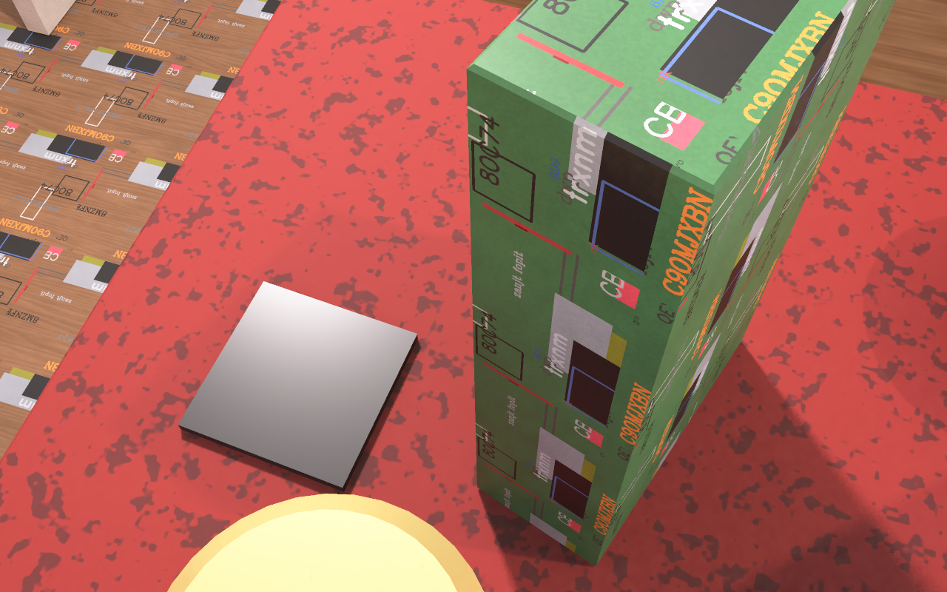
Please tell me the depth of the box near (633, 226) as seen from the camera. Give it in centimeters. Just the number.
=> 14.9
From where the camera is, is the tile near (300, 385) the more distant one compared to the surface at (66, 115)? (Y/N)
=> N
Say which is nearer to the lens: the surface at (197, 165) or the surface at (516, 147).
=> surface at (516, 147)
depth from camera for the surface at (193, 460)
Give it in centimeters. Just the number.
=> 29.9
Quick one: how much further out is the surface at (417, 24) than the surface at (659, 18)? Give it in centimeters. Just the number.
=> 24.7
